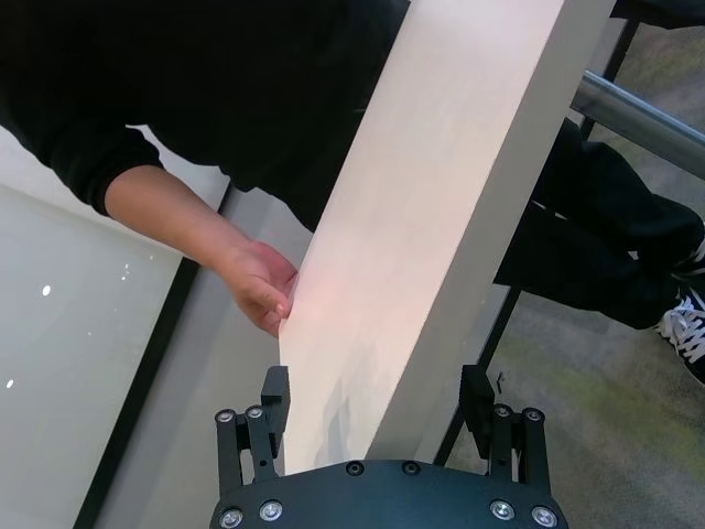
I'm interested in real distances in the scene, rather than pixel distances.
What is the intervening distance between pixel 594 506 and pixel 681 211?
2.271ft

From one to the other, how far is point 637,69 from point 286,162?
4.983ft

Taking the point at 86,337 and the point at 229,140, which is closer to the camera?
the point at 229,140

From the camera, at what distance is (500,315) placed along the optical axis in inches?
64.97

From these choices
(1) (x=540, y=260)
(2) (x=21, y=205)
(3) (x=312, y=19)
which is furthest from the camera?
(2) (x=21, y=205)

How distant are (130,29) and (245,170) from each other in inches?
8.97

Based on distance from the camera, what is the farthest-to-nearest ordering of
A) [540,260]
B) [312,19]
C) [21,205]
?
1. [21,205]
2. [540,260]
3. [312,19]

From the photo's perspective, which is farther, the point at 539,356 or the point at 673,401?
the point at 539,356

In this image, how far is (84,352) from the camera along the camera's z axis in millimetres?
1353

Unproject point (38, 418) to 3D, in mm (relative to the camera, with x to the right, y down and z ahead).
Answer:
(-986, 490, 1355)

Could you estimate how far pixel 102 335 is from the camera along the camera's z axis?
53.45 inches

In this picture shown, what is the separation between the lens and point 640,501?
2.977ft

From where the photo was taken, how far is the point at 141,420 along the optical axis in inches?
57.04

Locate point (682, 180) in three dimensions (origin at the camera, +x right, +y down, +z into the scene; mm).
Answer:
(901, -226, 1154)

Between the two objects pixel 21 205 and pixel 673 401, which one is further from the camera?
pixel 21 205

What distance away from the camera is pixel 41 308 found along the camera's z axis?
51.41 inches

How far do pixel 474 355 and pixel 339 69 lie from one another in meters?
1.347

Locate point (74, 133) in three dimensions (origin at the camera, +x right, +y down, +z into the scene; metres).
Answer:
(-0.358, -0.169, 0.557)

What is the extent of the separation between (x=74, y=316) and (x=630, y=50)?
85.83 inches

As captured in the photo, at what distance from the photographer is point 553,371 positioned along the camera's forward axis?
1.294 meters

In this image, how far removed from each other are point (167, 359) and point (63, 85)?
3.510 feet

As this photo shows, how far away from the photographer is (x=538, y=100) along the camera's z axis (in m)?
0.145

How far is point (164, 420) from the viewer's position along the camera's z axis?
1.461 m
